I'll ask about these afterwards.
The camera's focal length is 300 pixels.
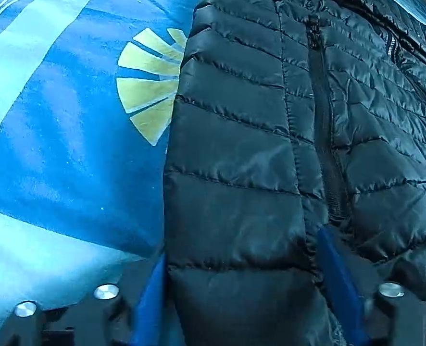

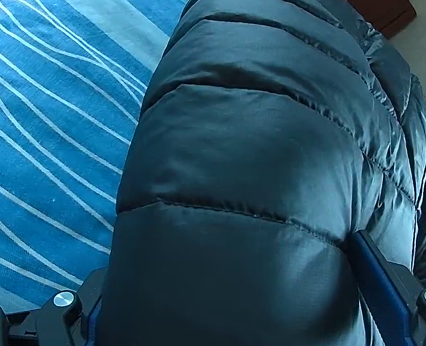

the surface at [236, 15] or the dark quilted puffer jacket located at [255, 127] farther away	the surface at [236, 15]
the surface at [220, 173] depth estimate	0.078 meters
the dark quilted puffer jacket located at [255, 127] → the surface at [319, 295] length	0.053 meters
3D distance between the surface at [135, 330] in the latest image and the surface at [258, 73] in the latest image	0.084 meters
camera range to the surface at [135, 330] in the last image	0.065 meters
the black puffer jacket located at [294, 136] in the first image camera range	0.162 meters
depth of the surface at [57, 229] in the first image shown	0.118 meters
